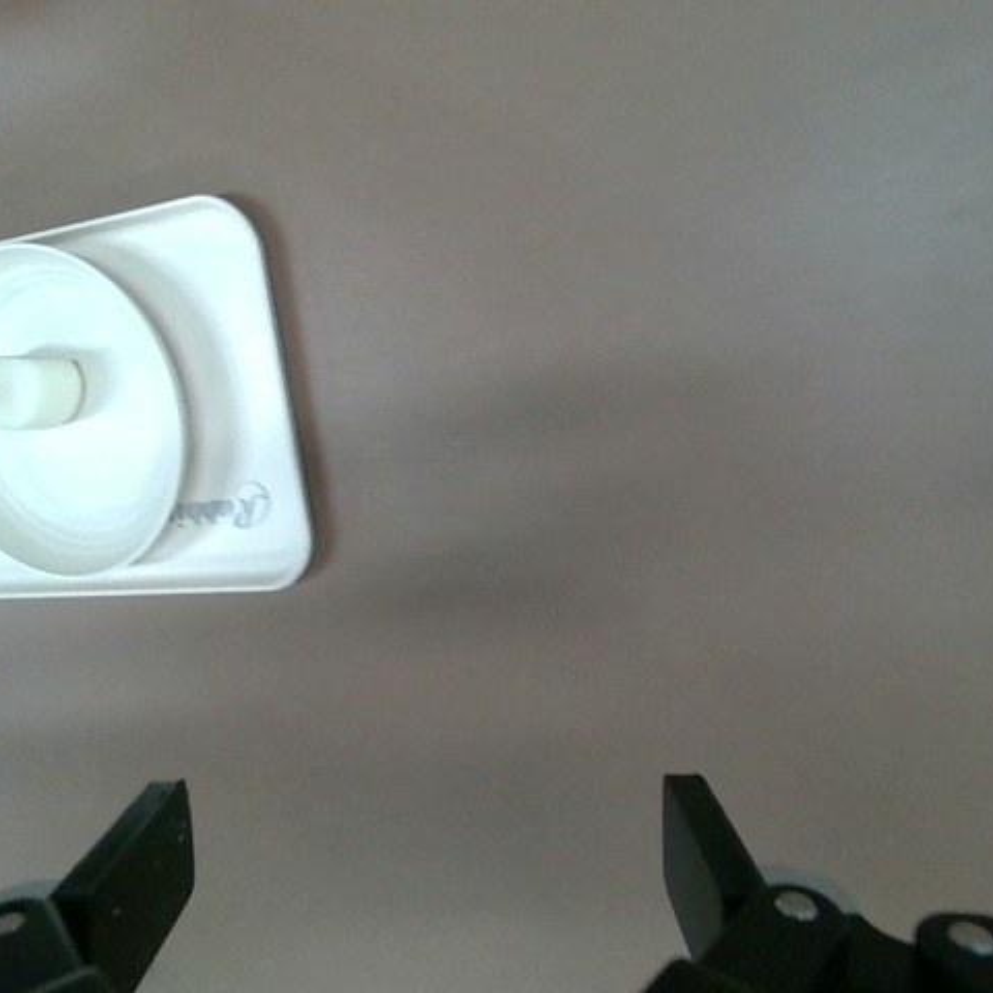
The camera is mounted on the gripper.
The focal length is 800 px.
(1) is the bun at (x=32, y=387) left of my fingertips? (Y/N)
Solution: Y.
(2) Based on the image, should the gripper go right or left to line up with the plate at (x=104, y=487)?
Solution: Left.
